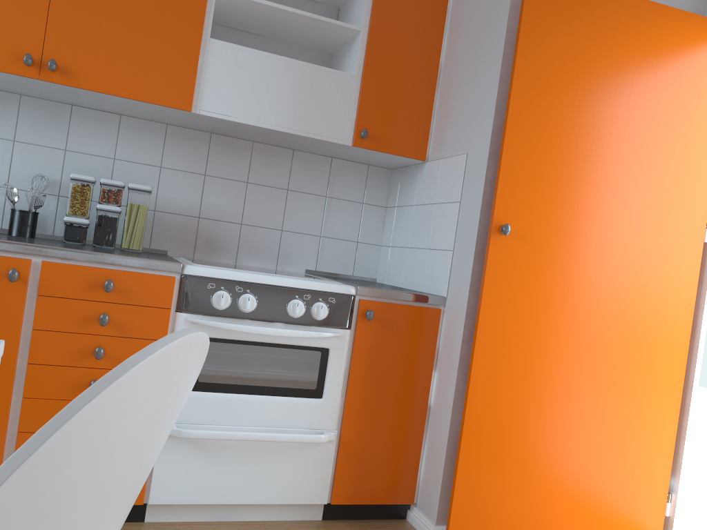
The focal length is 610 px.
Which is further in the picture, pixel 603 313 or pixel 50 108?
pixel 50 108

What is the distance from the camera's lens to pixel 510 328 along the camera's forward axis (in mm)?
2103

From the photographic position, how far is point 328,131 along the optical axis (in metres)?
2.47

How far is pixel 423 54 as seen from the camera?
258 centimetres

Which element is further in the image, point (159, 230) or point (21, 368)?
point (159, 230)

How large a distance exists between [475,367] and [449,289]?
34 cm

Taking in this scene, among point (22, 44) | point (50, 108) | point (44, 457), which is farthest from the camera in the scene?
point (50, 108)

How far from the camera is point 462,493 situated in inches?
81.9

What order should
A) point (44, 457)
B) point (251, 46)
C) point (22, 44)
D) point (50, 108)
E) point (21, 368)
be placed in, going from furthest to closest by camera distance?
point (251, 46) > point (50, 108) > point (22, 44) > point (21, 368) > point (44, 457)

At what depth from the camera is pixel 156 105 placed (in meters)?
2.26

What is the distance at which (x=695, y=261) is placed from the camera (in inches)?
90.0

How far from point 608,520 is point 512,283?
0.96 meters

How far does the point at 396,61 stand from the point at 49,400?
1.81 metres

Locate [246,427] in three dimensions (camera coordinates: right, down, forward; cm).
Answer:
(-30, 58, 208)

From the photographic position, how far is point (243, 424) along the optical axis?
6.81 ft

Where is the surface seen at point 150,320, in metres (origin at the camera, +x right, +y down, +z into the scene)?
(-0.59, 0.20, 1.96)

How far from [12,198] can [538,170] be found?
6.15 feet

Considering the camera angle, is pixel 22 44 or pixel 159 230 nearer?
pixel 22 44

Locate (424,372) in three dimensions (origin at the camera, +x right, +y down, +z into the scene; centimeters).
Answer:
(33, 43, 230)

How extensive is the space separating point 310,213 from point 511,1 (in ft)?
3.98

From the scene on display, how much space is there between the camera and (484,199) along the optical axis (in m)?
2.18

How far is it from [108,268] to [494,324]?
1.28 m

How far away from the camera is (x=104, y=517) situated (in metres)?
0.53
